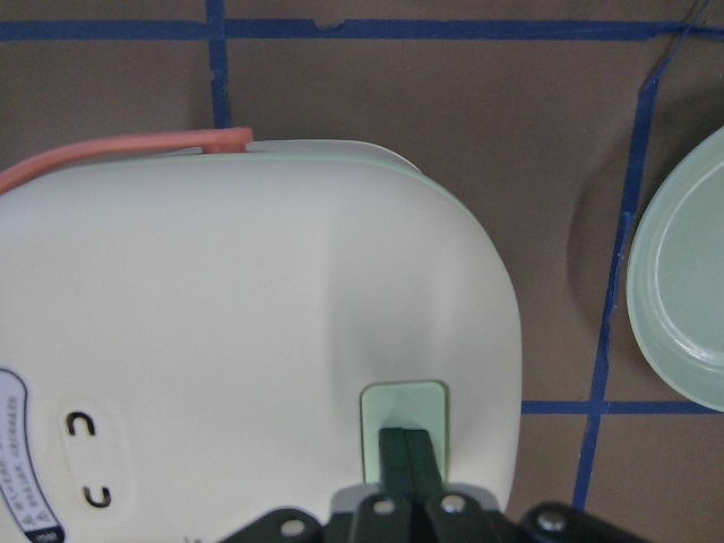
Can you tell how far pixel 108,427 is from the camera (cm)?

15.8 centimetres

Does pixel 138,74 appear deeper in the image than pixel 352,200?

yep

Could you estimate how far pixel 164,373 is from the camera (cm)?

15.3 centimetres

